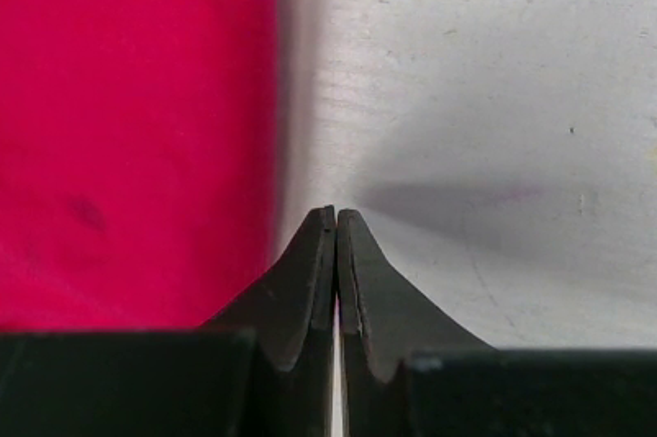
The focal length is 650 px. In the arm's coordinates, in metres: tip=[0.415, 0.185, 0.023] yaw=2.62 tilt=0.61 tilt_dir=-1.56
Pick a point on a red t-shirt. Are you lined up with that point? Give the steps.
Red t-shirt: pixel (51, 71)
Going straight down, the gripper lands at: (352, 203)
Offset right in the picture ≈ -0.071 m
Offset up in the picture ≈ 0.031 m
Picture right, in the arm's axes = (cos(yaw), sin(yaw)) = (cos(2.62), sin(2.62)) = (-0.867, 0.498)
Picture up, in the arm's axes = (-sin(yaw), cos(yaw)) = (-0.498, -0.867)
Move = offset right × picture right + offset up × picture up = -0.071 × (-0.867, 0.498) + 0.031 × (-0.498, -0.867) = (0.046, -0.062) m
New position = tip + move = (0.415, 0.185) + (0.046, -0.062) = (0.461, 0.123) m
Distance to move = √(0.046² + (-0.062)²) = 0.077 m
Lined up (within 0.02 m)? 0.077 ≥ 0.02, so no
